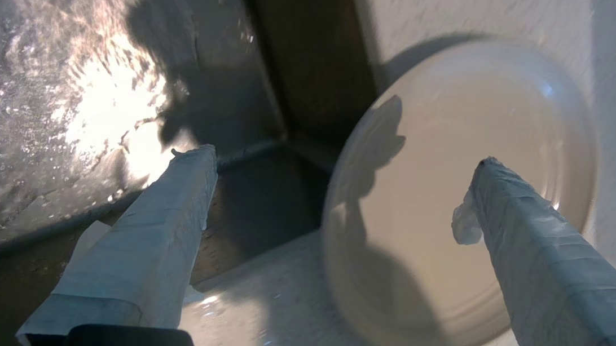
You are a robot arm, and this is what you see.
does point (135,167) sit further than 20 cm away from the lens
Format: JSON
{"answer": true}

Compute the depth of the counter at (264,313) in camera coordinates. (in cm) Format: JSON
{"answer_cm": 21.8}

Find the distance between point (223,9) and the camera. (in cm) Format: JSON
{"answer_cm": 37.8}

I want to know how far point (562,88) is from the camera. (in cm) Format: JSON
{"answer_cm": 21.5}

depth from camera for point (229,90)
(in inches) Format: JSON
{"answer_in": 15.3}

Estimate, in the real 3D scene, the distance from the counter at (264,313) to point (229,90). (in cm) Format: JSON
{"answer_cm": 25.0}

